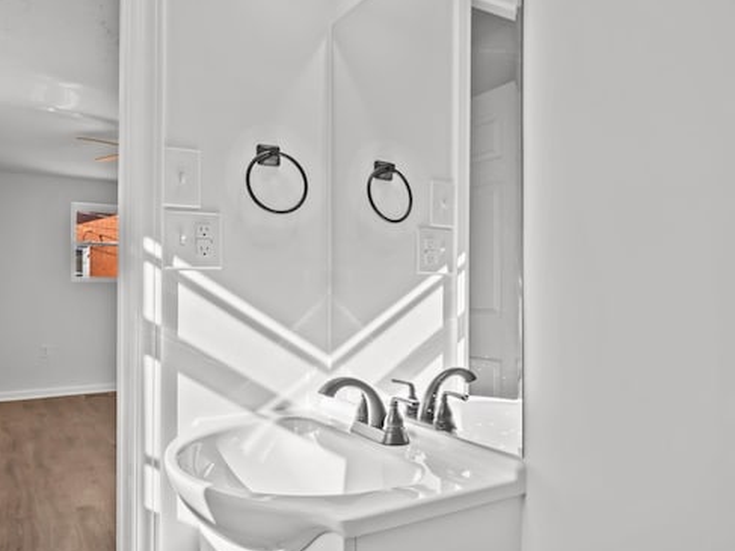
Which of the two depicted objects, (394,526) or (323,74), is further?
(323,74)

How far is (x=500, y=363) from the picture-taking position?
118 cm

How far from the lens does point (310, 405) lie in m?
1.68

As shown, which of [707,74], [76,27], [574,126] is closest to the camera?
[707,74]

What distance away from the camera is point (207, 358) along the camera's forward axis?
1537 millimetres

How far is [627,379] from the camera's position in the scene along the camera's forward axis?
916 mm

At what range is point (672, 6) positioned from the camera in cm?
87

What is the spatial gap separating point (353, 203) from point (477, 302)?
0.56 m

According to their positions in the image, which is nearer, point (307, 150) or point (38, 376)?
point (307, 150)

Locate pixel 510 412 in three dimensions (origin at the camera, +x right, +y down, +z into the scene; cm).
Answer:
(27, 26, 114)

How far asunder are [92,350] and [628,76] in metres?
6.42

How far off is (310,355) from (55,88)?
2982 mm

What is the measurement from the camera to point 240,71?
5.28 feet

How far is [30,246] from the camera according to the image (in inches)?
237

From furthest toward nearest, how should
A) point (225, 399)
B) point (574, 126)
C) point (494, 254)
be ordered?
point (225, 399), point (494, 254), point (574, 126)

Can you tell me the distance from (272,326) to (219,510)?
723 mm

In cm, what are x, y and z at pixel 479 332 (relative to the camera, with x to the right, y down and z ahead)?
(23, 12, 124)

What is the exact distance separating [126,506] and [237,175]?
90 cm

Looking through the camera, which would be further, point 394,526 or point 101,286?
point 101,286

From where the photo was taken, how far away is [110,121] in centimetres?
428

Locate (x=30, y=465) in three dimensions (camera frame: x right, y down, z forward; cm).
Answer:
(-213, 120, 374)

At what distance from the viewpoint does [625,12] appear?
94cm

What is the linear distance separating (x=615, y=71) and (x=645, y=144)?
0.13 meters
